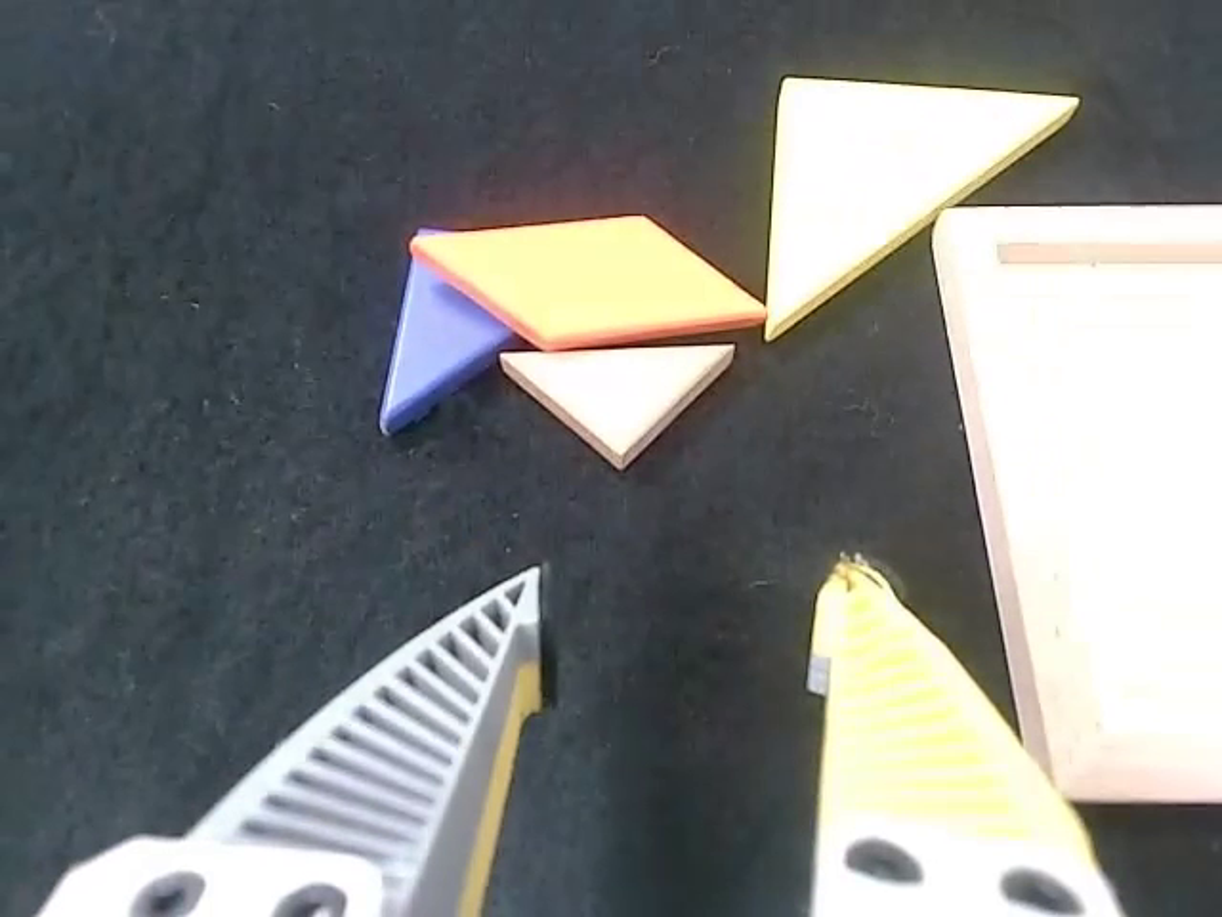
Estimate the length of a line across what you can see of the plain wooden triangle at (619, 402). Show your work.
Physical span ≈ 2.5 cm
Endpoints: (617, 348), (622, 468)
Apparent span = √((622 - 617)² + (468 - 348)²) = 120 px
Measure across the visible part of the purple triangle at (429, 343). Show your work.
Physical span ≈ 3.0 cm
Endpoints: (380, 409), (465, 296)
Apparent span = √((465 - 380)² + (409 - 296)²) = 141 px
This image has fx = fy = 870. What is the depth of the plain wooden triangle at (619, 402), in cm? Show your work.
Depth = focal length · physical span / apparent span = 870 · 2.5 / 120 = 18.1 cm
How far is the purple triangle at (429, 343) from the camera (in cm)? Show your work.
Depth = focal length · physical span / apparent span = 870 · 3.0 / 141 = 18.5 cm
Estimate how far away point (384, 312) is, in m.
0.193
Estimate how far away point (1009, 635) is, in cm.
16.0
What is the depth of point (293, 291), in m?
0.196
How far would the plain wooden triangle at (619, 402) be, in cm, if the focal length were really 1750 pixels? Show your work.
Depth = focal length · physical span / apparent span = 1750 · 2.5 / 120 = 36.5 cm
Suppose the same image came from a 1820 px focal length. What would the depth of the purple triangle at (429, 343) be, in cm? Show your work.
Depth = focal length · physical span / apparent span = 1820 · 3.0 / 141 = 38.7 cm
